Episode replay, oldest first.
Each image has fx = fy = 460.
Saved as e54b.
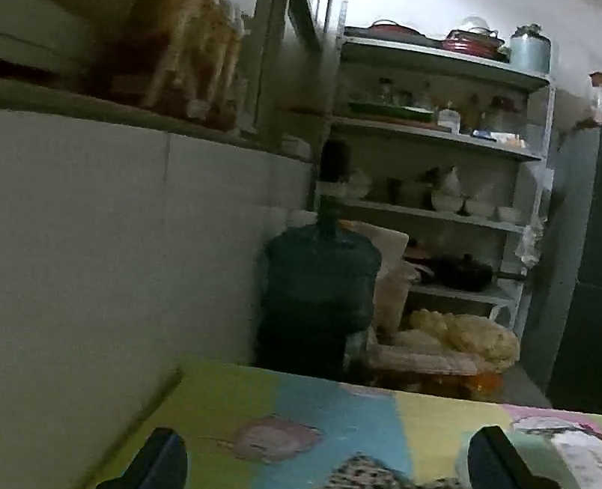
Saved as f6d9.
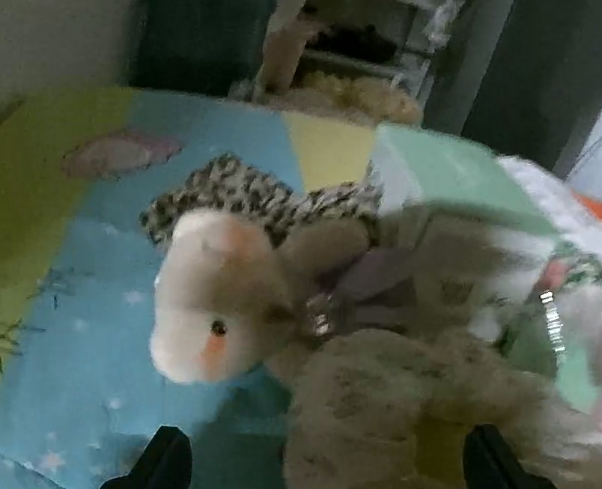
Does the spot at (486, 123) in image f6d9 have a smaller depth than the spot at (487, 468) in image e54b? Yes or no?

no

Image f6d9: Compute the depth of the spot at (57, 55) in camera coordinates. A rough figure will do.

0.44 m

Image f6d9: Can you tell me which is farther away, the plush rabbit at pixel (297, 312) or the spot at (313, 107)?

the spot at (313, 107)

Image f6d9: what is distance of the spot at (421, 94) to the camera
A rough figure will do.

2.22 m

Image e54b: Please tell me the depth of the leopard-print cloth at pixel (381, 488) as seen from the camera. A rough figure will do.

0.29 m

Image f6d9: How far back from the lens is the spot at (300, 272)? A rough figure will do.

0.15 m

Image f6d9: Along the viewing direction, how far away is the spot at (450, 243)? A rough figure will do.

0.17 m

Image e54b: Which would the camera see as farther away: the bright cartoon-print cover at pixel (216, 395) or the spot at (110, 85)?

the bright cartoon-print cover at pixel (216, 395)

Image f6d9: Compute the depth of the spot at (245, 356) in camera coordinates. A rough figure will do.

0.14 m

